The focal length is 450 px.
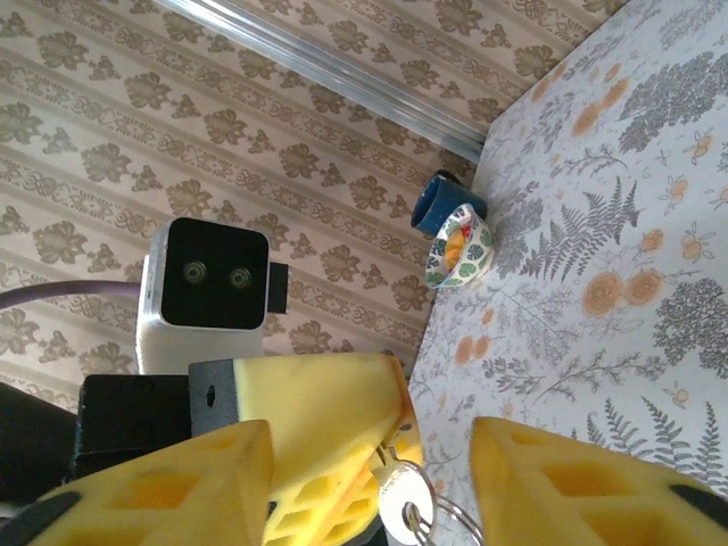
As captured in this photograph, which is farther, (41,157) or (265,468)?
(41,157)

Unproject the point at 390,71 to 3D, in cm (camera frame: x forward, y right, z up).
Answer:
(78.5, 4.1, 35.8)

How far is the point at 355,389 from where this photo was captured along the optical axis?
0.328 ft

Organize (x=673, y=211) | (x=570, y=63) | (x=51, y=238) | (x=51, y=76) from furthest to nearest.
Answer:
(x=51, y=76) → (x=51, y=238) → (x=570, y=63) → (x=673, y=211)

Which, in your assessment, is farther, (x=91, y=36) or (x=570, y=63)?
(x=91, y=36)

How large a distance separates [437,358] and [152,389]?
0.52 meters

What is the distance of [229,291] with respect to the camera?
171 millimetres

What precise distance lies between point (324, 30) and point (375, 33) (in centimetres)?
9.3

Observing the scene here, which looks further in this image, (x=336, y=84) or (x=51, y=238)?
(x=336, y=84)

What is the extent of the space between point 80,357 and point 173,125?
0.39 m

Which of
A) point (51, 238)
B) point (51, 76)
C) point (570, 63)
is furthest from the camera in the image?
point (51, 76)

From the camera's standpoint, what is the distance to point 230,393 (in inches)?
4.25

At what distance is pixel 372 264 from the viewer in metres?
0.79

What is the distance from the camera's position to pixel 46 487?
169 millimetres

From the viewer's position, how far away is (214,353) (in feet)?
0.58

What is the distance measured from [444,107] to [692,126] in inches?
20.73

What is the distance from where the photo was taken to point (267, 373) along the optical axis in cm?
10.4

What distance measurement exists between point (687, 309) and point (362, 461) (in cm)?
28.5

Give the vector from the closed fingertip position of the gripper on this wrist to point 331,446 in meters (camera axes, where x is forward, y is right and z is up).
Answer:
(0.002, -0.009, -0.002)

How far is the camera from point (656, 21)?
451 millimetres

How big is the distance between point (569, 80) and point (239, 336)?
23.09 inches

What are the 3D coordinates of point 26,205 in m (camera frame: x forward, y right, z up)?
(0.652, -0.506, 0.100)

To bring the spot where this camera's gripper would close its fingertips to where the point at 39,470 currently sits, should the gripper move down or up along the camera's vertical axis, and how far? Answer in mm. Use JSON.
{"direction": "down", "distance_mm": 41}

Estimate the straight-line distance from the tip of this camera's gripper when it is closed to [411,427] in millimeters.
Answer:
13

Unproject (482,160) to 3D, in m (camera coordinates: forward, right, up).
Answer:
(0.768, 0.200, 0.193)

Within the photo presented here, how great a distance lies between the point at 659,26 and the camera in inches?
17.45

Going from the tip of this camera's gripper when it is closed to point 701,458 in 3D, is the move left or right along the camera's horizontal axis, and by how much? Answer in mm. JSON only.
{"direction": "right", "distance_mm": 186}
